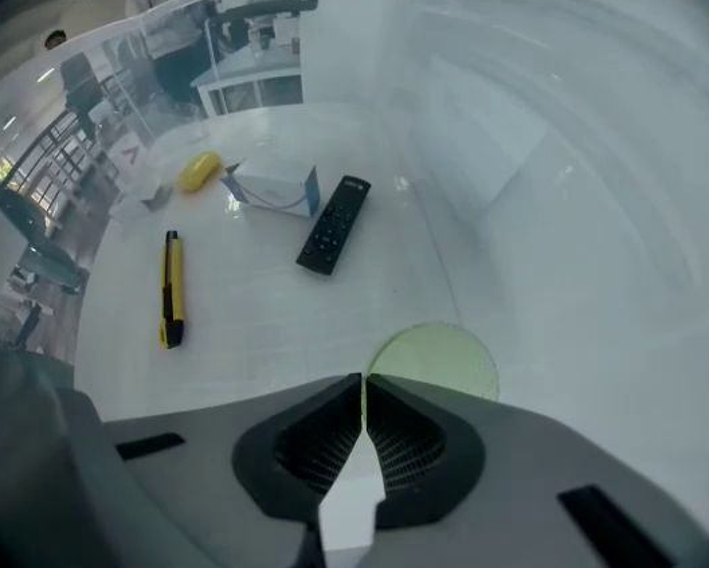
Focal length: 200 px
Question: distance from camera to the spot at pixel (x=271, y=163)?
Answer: about 23.1 centimeters

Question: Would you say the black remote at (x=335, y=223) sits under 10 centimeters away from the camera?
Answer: no

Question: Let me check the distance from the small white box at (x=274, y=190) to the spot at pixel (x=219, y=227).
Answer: about 11.0 centimeters

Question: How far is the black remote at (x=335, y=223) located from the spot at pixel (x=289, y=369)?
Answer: about 19.3 centimeters

